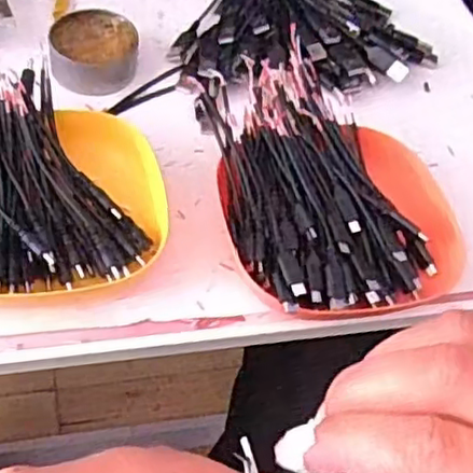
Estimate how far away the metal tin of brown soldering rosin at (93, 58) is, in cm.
52.5
